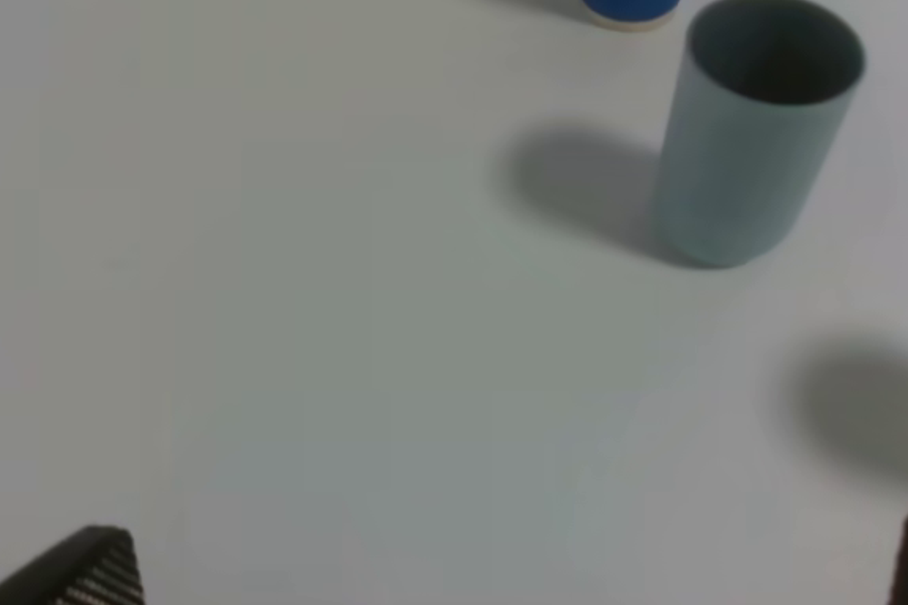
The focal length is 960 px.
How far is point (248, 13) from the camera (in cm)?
53.5
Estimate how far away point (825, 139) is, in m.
0.38
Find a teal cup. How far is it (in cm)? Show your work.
Pixel: (759, 129)
Edge pixels: (674, 96), (822, 162)
Apparent size = sqrt((822 - 674)**2 + (162 - 96)**2) = 162 px
Physical size ~ 6.6 cm
Depth = focal length * physical size / apparent size = 960 * 6.6 / 162 = 39.1 cm
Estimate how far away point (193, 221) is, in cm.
45.3
